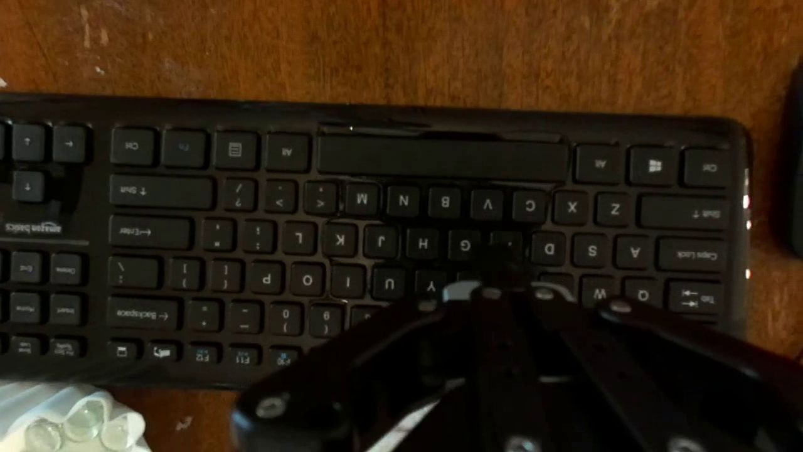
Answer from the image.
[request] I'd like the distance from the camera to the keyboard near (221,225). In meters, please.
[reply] The keyboard near (221,225) sits about 0.211 meters away.
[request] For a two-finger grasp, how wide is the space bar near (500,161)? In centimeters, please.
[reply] About 1.6 centimeters.
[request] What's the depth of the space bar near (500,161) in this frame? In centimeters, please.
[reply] About 20.6 centimeters.
